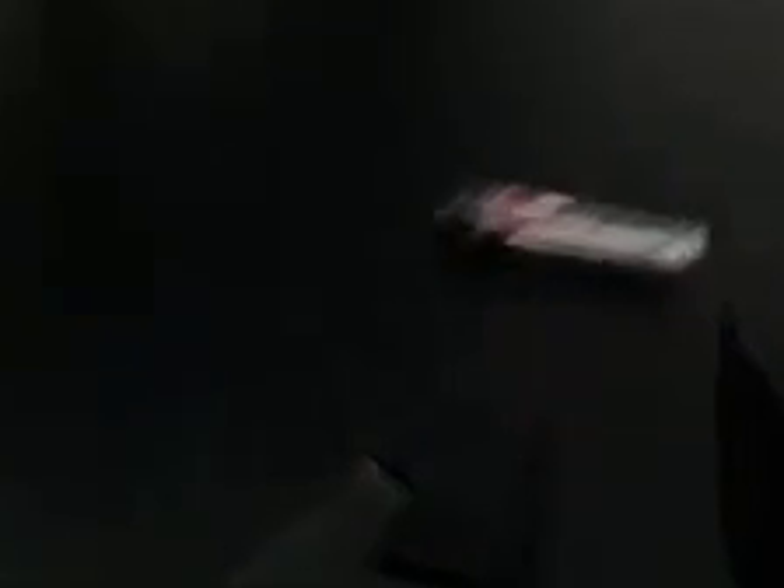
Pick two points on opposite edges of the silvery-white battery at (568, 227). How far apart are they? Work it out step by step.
True size ≈ 4.9 cm
Opposite edges: (447, 207), (706, 250)
Size in pixels = √((706 − 447)² + (250 − 207)²) = 263 px
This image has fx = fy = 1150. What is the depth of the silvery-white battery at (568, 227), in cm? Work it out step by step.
Depth = focal length × true size ÷ size in pixels = 1150 × 4.9 ÷ 263 = 21.4 cm
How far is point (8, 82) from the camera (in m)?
0.204
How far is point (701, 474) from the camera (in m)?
0.184
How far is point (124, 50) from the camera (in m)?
0.215
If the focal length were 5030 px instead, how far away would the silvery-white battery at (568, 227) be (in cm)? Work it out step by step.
Depth = focal length × true size ÷ size in pixels = 5030 × 4.9 ÷ 263 = 93.7 cm
